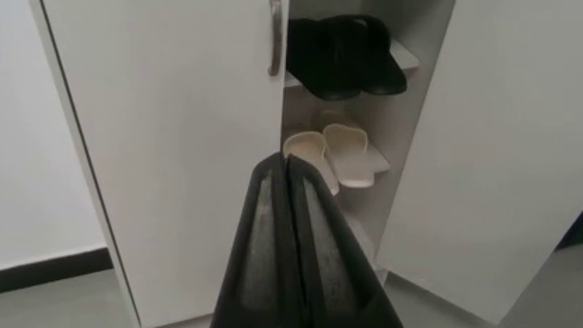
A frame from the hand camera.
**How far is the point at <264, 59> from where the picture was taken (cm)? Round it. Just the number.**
50

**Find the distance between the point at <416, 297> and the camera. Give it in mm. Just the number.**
1029

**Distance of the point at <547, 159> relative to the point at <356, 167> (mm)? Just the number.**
276

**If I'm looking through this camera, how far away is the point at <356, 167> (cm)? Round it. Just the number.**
79

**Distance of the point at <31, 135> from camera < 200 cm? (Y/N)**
Y

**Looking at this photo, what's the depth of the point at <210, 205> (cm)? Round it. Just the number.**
61

